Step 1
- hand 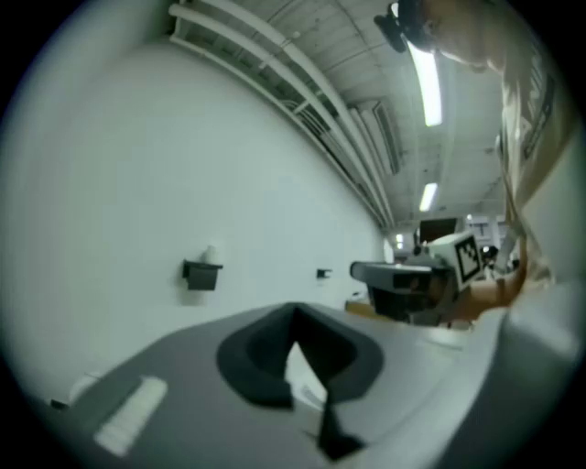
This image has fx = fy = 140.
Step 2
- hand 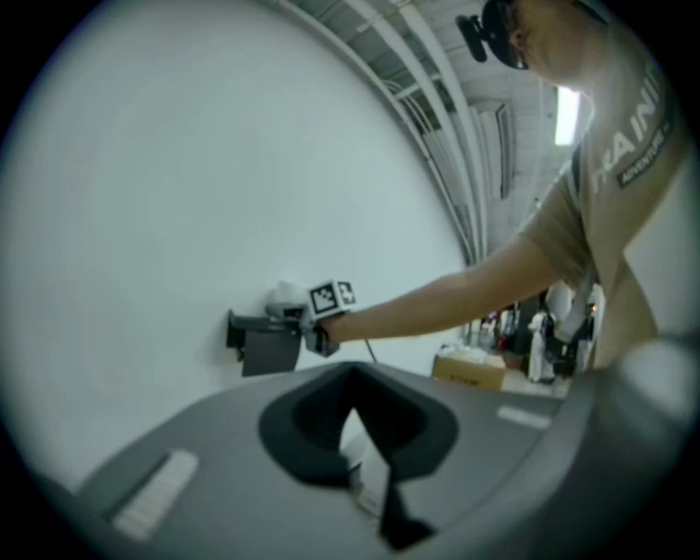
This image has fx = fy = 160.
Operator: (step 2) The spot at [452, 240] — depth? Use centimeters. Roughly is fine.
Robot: Close to 207 cm.
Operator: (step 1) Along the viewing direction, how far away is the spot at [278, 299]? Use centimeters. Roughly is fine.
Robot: The camera is 95 cm from the spot at [278, 299].
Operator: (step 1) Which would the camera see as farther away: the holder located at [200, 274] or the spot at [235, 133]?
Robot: I'd go with the spot at [235, 133].
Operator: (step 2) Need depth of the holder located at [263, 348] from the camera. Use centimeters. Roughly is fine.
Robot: That's 30 cm.
